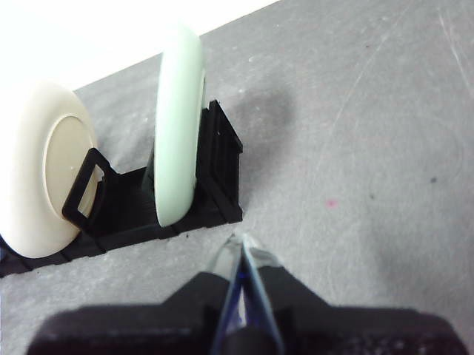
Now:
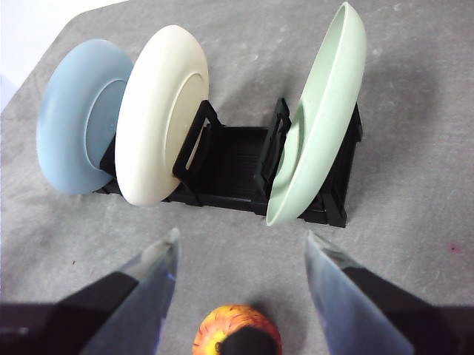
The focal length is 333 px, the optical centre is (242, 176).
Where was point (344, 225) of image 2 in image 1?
[241, 218]
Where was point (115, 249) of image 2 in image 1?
[12, 329]
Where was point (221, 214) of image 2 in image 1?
[126, 253]
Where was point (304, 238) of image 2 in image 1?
[208, 243]
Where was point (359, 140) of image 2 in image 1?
[241, 151]
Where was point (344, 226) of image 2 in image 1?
[241, 220]
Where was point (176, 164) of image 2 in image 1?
[66, 206]
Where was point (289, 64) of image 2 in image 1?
hidden
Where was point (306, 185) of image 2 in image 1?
[172, 151]
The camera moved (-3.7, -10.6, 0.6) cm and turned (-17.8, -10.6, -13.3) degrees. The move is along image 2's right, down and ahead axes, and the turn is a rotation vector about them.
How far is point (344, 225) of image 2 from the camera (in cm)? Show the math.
Same point in image 1: (241, 218)
Lens distortion: small
Corrected for the turn = (241, 218) rotated by (17.8, 10.6, 13.3) degrees = (306, 120)
Shift in y = 120 - 225 = -105 px
Pixels from centre = 120 - 176 = -56 px
Depth = (focal length * move down - pixels from centre * move ahead) / shift = (333 * (-10.6) - (-56) * 0.6) / (-105) = (-3529.8 - (-33.6)) / (-105) = -3496.2 / (-105) = 33.3 cm
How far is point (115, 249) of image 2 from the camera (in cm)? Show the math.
Same point in image 1: (12, 329)
Lens distortion: small
Corrected for the turn = (12, 329) rotated by (17.8, 10.6, 13.3) degrees = (91, 168)
Shift in y = 168 - 249 = -81 px
Pixels from centre = 168 - 176 = -8 px
Depth = (focal length * move down - pixels from centre * move ahead) / shift = (333 * (-10.6) - (-8) * 0.6) / (-81) = (-3529.8 - (-4.8)) / (-81) = -3525 / (-81) = 43.5 cm
